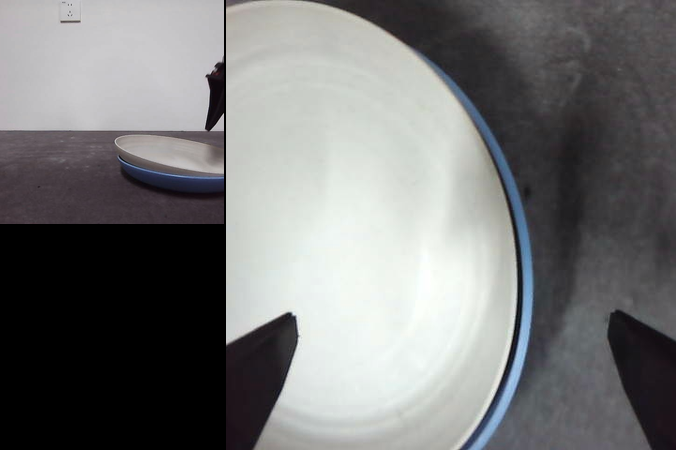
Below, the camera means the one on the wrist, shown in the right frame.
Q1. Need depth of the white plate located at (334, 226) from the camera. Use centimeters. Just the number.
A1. 19.6

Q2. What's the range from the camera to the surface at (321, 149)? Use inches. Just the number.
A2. 7.7

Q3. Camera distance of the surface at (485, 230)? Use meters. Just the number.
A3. 0.160

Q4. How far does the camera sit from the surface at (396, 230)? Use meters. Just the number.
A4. 0.185

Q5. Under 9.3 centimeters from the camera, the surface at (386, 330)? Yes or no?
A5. no

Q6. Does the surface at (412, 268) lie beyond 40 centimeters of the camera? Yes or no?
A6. no

